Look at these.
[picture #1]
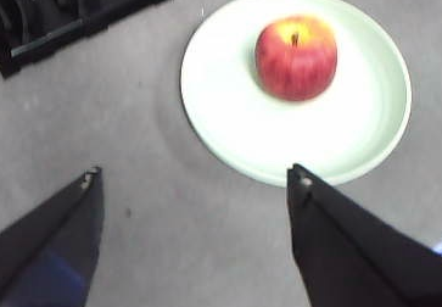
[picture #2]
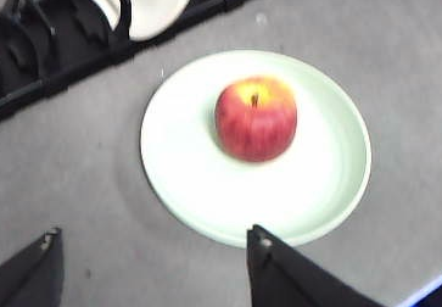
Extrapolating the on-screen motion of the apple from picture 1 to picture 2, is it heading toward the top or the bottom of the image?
the bottom

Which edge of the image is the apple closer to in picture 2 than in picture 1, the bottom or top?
bottom

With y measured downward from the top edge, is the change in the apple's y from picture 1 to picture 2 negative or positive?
positive

